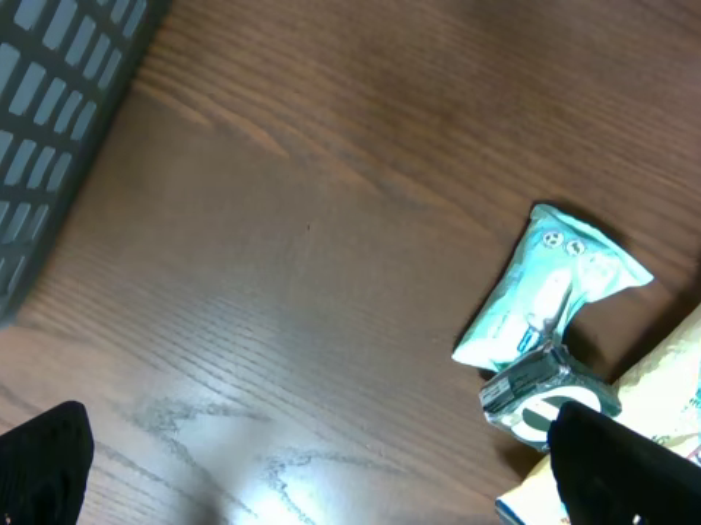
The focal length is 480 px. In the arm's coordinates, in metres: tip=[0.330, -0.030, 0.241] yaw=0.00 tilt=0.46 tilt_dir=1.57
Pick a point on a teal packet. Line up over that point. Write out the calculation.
Teal packet: at (570, 269)
Spot straight below the gripper: (313, 311)
Error right in the picture ≈ 0.168 m
Error up in the picture ≈ 0.033 m
Picture right, in the arm's axes = (cos(yaw), sin(yaw)) = (cos(0.00), sin(0.00)) = (1.000, 0.000)
Picture up, in the arm's axes = (-sin(yaw), cos(yaw)) = (0.000, 1.000)
Move = error right * picture right + error up * picture up = 0.168 * (1.000, 0.000) + 0.033 * (0.000, 1.000) = (0.168, 0.033) m
New position = tip + move = (0.330, -0.030) + (0.168, 0.033) = (0.498, 0.003) m
Length of the move = sqrt(0.168^2 + 0.033^2) = 0.171 m
Already lined up (within 0.02 m)? 0.171 >= 0.02, so no
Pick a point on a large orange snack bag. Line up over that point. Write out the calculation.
Large orange snack bag: at (700, 388)
Spot straight below the gripper: (313, 311)
Error right in the picture ≈ 0.246 m
Error up in the picture ≈ -0.043 m
Picture right, in the arm's axes = (cos(yaw), sin(yaw)) = (cos(0.00), sin(0.00)) = (1.000, 0.000)
Picture up, in the arm's axes = (-sin(yaw), cos(yaw)) = (0.000, 1.000)
Move = error right * picture right + error up * picture up = 0.246 * (1.000, 0.000) + (-0.043) * (0.000, 1.000) = (0.246, -0.043) m
New position = tip + move = (0.330, -0.030) + (0.246, -0.043) = (0.576, -0.073) m
Length of the move = sqrt(0.246^2 + (-0.043)^2) = 0.250 m
Already lined up (within 0.02 m)? 0.250 >= 0.02, so no
